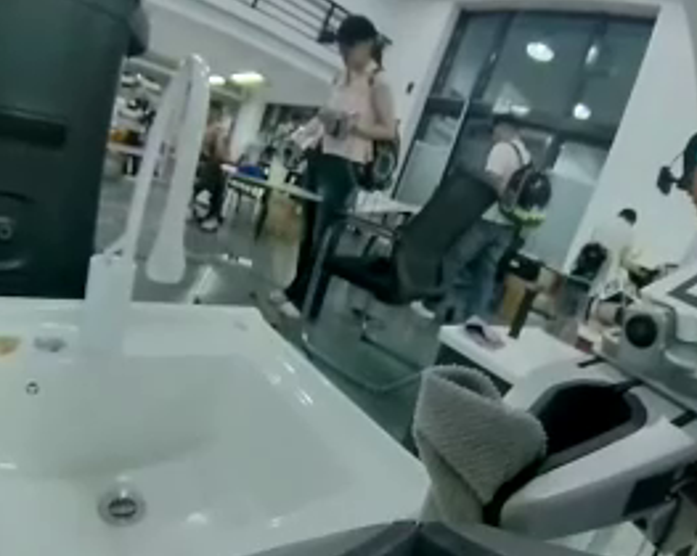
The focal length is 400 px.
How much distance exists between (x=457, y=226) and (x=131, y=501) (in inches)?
61.36

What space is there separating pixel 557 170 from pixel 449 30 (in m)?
2.855

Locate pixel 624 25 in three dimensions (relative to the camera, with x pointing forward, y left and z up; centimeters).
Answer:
(377.1, -314.0, 316.0)

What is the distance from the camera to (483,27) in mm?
5257

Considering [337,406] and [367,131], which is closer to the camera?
[337,406]

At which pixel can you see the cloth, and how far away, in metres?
(481, 443), 0.127 metres

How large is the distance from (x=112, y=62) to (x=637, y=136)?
4534mm

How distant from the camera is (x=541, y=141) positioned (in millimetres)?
4574

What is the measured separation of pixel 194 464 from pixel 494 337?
861 mm

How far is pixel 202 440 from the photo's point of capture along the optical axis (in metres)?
0.569

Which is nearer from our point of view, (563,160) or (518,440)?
(518,440)

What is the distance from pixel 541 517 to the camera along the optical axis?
0.118 m

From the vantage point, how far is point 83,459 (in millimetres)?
457

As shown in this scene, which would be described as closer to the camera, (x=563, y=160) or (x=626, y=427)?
(x=626, y=427)

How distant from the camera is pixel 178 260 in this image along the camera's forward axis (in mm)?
313

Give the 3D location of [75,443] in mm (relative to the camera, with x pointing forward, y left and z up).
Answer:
(452, 360, -202)

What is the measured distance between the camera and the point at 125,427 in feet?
1.625

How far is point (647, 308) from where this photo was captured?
17.3 centimetres
